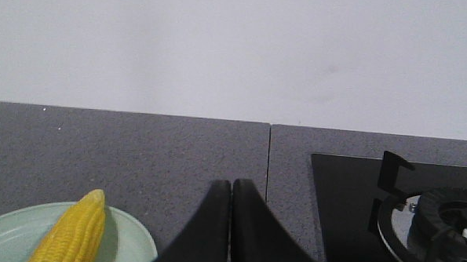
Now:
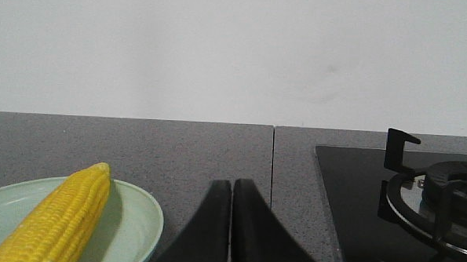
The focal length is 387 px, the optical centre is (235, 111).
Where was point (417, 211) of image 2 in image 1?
[406, 245]
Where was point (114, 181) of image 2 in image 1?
[110, 209]
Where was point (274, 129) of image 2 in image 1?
[270, 128]
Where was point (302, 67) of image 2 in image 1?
[301, 70]
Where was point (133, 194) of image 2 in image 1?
[127, 223]
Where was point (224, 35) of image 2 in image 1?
[222, 34]
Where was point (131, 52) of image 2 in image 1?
[126, 48]
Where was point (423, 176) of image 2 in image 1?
[415, 199]
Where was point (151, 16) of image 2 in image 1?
[146, 12]
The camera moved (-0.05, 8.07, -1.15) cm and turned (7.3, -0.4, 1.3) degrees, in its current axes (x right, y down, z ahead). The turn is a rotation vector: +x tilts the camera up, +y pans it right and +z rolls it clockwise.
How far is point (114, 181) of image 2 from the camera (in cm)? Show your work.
Same point in image 1: (110, 209)
Lens distortion: small
Without the rotation = (110, 209) rotated by (-7.3, 0.4, -1.3) degrees = (111, 266)
Disparity in y = 266 - 181 = 85 px
Pixels from centre = 266 - 111 = 155 px
Depth = (focal length * move down - pixels from centre * move ahead) / disparity = (387 * 8.07 - 155 * (-1.15)) / 85 = (3123.09 - (-178.25)) / 85 = 3301.34 / 85 = 38.8 cm
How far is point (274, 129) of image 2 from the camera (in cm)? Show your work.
Same point in image 1: (270, 128)
Lens distortion: small
Without the rotation = (270, 128) rotated by (-7.3, 0.4, -1.3) degrees = (274, 177)
Disparity in y = 177 - 129 = 48 px
Pixels from centre = 177 - 111 = 66 px
Depth = (focal length * move down - pixels from centre * move ahead) / disparity = (387 * 8.07 - 66 * (-1.15)) / 48 = (3123.09 - (-75.9)) / 48 = 3198.99 / 48 = 66.6 cm
